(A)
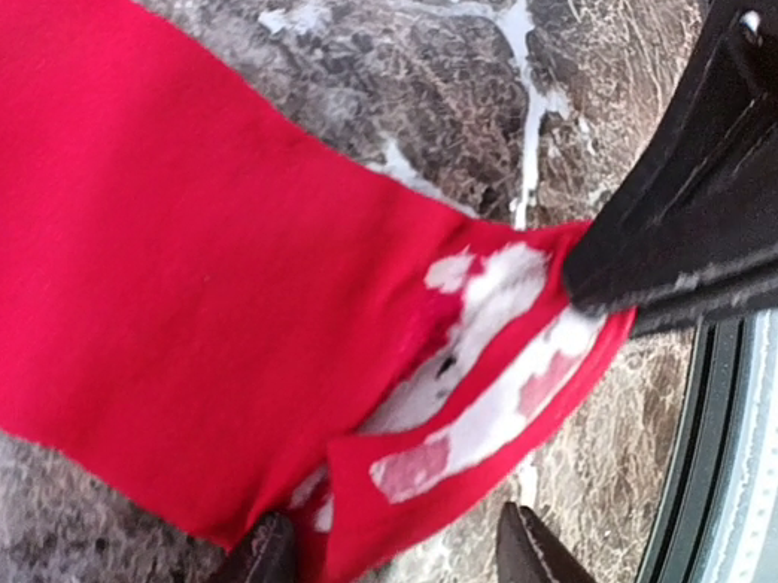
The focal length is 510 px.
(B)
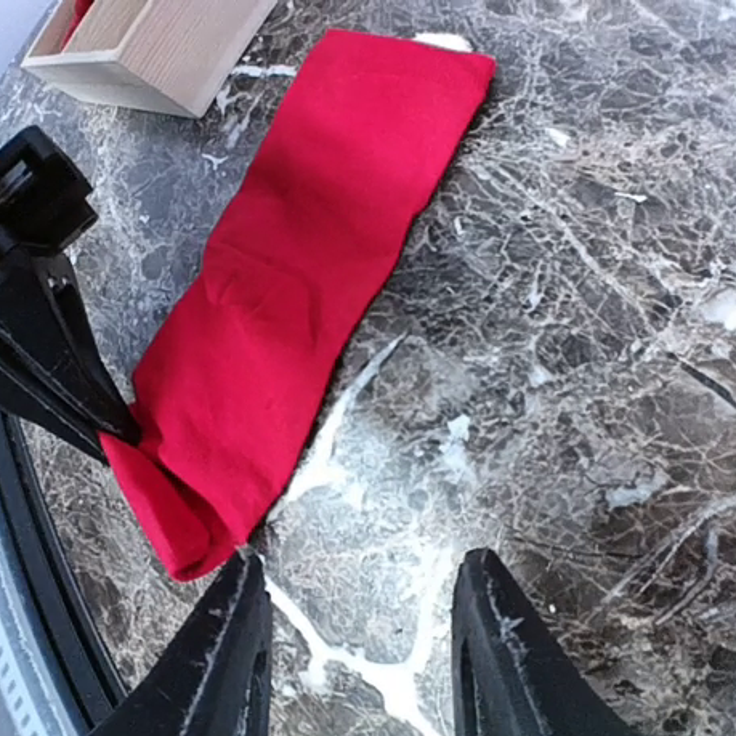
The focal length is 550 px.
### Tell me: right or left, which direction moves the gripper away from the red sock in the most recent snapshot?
right

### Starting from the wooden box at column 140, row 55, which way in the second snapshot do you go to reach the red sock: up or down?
down

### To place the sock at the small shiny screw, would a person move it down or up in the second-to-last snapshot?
up

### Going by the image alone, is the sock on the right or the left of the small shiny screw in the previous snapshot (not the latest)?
left

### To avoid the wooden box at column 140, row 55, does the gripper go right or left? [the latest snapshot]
right

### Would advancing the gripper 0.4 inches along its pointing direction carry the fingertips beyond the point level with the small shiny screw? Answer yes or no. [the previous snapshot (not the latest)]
no

